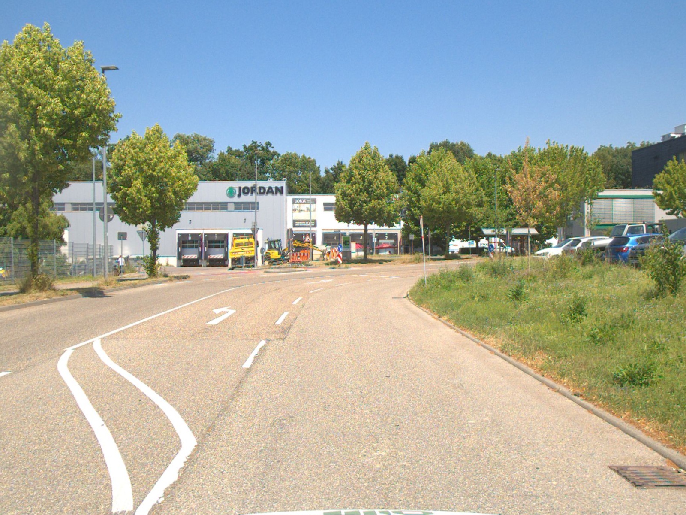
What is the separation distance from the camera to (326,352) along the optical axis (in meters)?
10.7

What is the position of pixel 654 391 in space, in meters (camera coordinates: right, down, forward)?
(3.20, 1.31, 7.12)

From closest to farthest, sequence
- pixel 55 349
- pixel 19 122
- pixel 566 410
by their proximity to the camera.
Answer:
pixel 566 410, pixel 55 349, pixel 19 122

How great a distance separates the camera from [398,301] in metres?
22.5

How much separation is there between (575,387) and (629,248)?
1955 centimetres

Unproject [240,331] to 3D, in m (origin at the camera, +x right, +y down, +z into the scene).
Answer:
(-1.99, 1.38, 13.47)

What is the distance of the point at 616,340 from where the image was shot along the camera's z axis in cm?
962

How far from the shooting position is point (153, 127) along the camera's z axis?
117 feet

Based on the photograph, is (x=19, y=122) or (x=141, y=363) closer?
(x=141, y=363)

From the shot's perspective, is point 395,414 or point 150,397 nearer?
point 395,414

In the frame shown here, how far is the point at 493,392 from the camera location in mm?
7730

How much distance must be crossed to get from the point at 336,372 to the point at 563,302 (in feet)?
23.9

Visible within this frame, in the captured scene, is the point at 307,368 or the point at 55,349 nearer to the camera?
the point at 307,368

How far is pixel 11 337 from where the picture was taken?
1215 centimetres

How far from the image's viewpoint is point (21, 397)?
7.34 meters

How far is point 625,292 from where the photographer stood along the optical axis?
14.9 m

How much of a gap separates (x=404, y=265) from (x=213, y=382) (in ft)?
160

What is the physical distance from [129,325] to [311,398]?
319 inches

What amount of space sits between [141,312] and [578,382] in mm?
12056

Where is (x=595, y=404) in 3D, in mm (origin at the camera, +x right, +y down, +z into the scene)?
(2567, 1422, 7047)

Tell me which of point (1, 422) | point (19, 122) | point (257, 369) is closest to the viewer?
point (1, 422)

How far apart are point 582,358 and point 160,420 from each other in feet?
18.3

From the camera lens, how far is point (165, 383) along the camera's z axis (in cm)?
800
